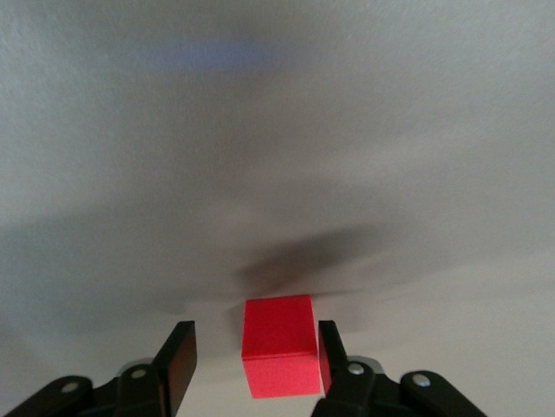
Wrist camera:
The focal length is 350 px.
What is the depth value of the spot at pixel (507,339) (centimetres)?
21.7
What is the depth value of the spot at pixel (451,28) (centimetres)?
12.3
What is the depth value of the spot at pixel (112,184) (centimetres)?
15.4
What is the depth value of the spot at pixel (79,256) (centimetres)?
17.6
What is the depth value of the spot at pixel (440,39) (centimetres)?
12.5
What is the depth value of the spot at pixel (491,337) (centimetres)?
21.6
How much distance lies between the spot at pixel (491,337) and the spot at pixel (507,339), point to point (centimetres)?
1.1
